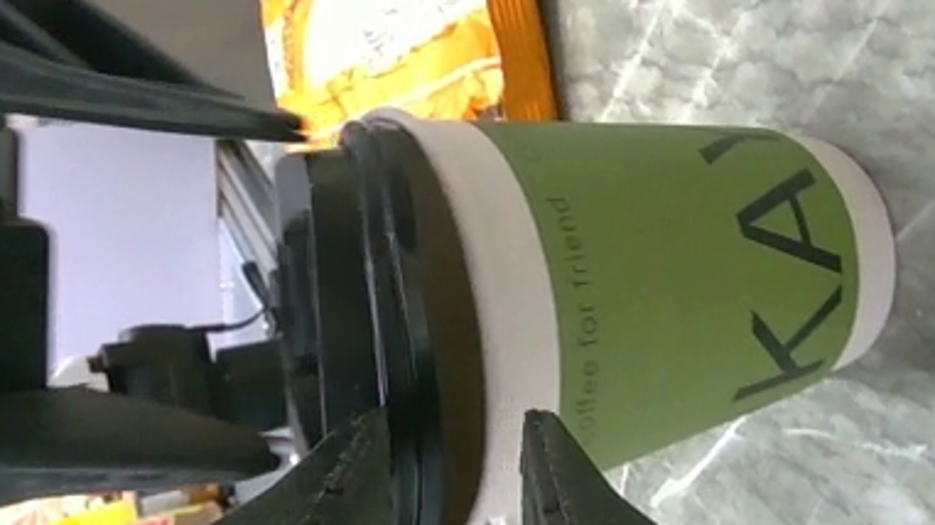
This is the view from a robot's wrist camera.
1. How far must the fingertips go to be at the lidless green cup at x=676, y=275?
0.051 m
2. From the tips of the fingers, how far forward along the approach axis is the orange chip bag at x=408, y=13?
0.241 m
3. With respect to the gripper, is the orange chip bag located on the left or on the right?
Left
